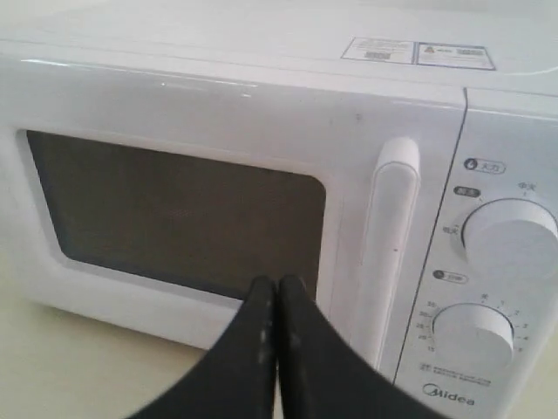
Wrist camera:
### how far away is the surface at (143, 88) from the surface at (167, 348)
~24.7 cm

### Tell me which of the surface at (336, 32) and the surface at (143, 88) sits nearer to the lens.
The surface at (143, 88) is nearer the lens.

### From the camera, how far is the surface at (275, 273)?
The camera is 31.0 cm from the surface at (275, 273).

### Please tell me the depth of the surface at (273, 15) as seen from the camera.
About 41.2 cm from the camera.

